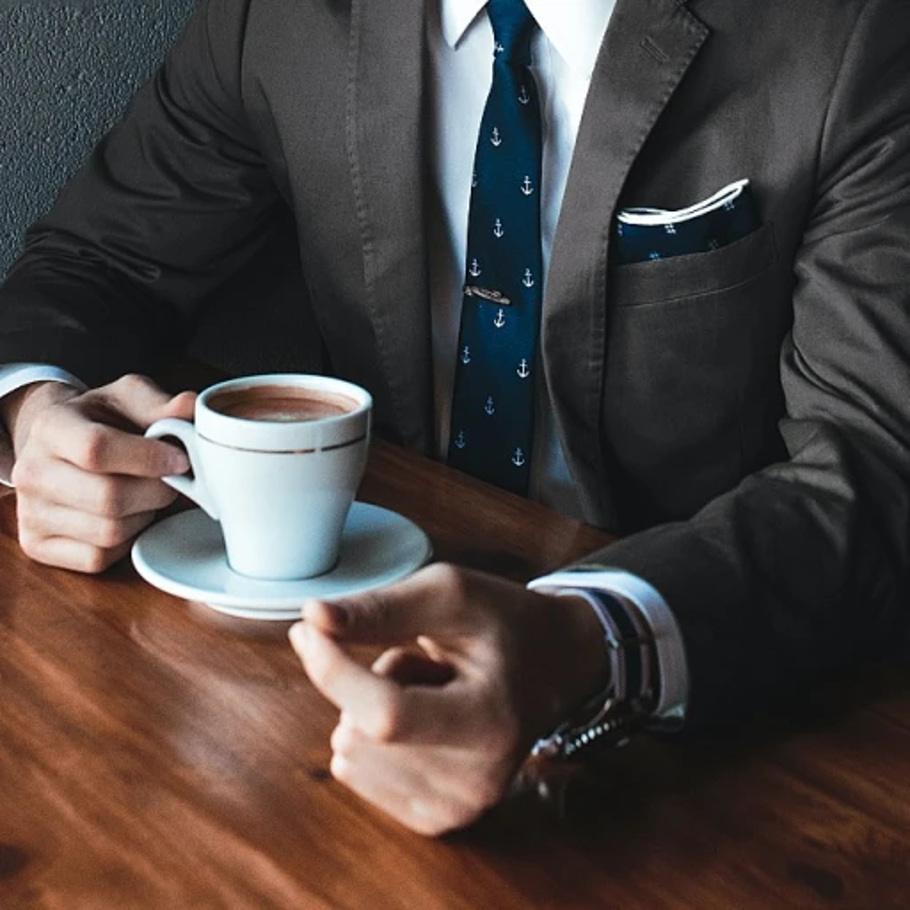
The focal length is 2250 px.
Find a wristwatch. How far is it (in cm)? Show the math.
Pixel: (619, 690)
Edge pixels: (585, 759), (631, 612)
Size in the image = sqrt((631 - 585)^2 + (759 - 612)^2) = 154 px
True size: about 6.6 cm
Distance = focal length * true size / size in the image = 2250 * 6.6 / 154 = 96.4 cm
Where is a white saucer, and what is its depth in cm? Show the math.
Pixel: (244, 596)
Edge pixels: (137, 567), (429, 557)
Size in the image = sqrt((429 - 137)^2 + (567 - 557)^2) = 292 px
True size: about 14.1 cm
Distance = focal length * true size / size in the image = 2250 * 14.1 / 292 = 108.6 cm
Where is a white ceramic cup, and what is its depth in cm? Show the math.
Pixel: (276, 468)
Edge pixels: (271, 375), (283, 578)
Size in the image = sqrt((283 - 271)^2 + (578 - 375)^2) = 203 px
True size: about 9.5 cm
Distance = focal length * true size / size in the image = 2250 * 9.5 / 203 = 105.3 cm
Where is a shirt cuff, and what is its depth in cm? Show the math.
Pixel: (653, 619)
Edge pixels: (582, 567), (688, 697)
Size in the image = sqrt((688 - 582)^2 + (697 - 567)^2) = 168 px
True size: about 7.4 cm
Distance = focal length * true size / size in the image = 2250 * 7.4 / 168 = 99.1 cm
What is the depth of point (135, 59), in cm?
153.3
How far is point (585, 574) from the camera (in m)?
0.998
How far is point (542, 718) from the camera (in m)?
0.902
